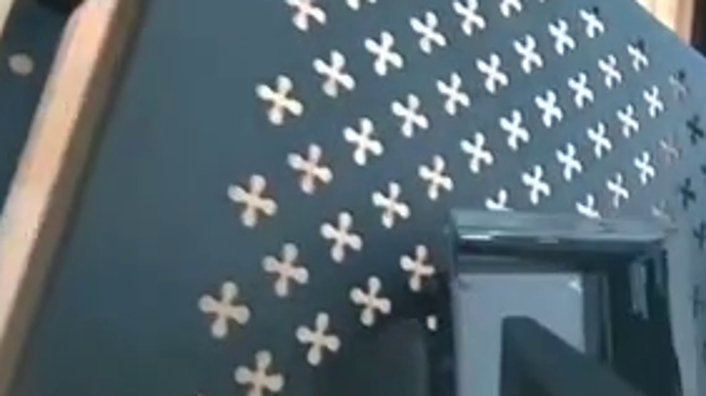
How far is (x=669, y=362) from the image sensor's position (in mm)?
147

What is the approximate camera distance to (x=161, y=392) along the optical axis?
106mm

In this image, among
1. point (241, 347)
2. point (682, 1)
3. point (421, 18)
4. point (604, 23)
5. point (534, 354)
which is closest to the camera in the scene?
point (534, 354)

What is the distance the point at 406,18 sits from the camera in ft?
0.456

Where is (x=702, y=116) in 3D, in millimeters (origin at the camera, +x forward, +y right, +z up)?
(191, 84, 19)

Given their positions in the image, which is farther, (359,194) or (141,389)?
(359,194)

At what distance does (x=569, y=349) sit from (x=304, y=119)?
2.13 inches

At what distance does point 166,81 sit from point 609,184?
0.097 meters

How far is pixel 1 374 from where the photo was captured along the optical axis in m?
0.100

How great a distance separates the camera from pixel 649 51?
181mm

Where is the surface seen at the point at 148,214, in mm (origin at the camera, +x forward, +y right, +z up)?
(108, -26, -2)

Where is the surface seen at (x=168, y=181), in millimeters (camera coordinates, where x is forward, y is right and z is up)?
(110, -24, 2)

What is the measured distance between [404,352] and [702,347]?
0.117 meters

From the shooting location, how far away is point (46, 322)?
0.099 metres

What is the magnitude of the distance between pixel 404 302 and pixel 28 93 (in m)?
0.150

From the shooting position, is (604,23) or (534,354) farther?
(604,23)

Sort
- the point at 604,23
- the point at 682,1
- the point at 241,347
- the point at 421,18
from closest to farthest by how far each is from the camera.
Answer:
the point at 241,347, the point at 421,18, the point at 604,23, the point at 682,1

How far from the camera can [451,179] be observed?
14.1cm

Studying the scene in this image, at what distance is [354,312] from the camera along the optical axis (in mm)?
125

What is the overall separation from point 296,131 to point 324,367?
3.5 cm

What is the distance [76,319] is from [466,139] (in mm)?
74

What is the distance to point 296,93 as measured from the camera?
0.124m

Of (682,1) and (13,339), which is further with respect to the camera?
(682,1)
